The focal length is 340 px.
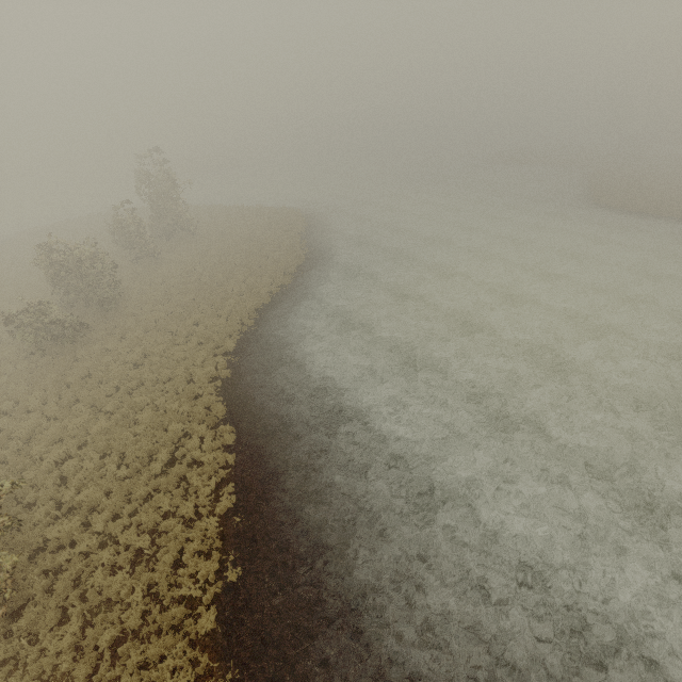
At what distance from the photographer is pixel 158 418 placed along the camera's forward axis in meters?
14.4

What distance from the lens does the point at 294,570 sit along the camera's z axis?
1020 cm

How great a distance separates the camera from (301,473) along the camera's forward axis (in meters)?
12.8

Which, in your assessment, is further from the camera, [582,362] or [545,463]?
[582,362]

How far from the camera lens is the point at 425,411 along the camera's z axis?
15.2 meters

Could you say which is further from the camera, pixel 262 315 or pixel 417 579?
pixel 262 315

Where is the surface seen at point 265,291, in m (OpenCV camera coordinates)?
(-5.30, -3.50, 24.06)

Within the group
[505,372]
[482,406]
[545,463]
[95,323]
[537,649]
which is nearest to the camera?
[537,649]

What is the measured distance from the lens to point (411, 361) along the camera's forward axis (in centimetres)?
1812

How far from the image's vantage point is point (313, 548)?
1070 cm

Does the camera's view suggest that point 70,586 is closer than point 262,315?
Yes

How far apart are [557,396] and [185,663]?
16.7 m

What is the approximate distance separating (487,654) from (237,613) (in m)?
6.61

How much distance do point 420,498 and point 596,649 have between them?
547cm

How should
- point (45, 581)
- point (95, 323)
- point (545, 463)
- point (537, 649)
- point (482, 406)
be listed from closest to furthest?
point (537, 649) → point (45, 581) → point (545, 463) → point (482, 406) → point (95, 323)

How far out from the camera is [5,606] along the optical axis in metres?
9.45

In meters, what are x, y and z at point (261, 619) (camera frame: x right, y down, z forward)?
(-2.15, 7.56, 9.25)
